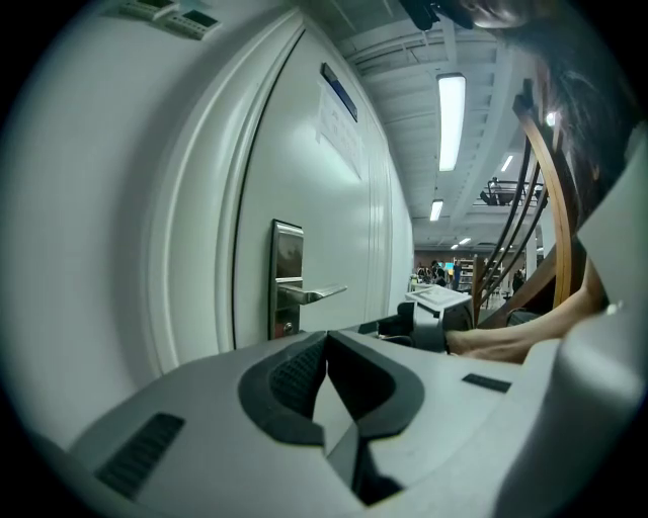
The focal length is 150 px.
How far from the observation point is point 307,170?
314 millimetres

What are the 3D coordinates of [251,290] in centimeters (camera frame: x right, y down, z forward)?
(-11.2, 5.0, 21.9)

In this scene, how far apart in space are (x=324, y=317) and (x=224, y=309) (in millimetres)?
262

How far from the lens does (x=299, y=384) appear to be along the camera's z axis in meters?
0.07

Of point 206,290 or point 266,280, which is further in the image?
point 266,280

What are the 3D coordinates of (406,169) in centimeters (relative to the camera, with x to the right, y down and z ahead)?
(128.0, -140.2, 203.6)

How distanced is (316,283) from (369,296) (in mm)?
424

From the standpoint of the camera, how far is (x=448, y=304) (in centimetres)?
14.3

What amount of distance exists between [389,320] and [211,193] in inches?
10.47

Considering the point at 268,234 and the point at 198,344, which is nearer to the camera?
the point at 198,344

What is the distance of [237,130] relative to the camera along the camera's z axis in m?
0.17

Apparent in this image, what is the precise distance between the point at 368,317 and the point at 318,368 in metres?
0.68

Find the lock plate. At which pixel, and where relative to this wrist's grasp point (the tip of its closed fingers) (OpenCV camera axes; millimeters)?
(286, 278), offset (-76, -18, 152)

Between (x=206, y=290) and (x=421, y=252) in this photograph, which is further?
(x=421, y=252)

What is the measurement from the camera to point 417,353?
0.07 m

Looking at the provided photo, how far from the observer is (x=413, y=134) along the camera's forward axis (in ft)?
4.35

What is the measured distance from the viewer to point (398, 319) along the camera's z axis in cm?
16.6

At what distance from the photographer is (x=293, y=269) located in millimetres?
277

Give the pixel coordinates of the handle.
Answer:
(312, 294)
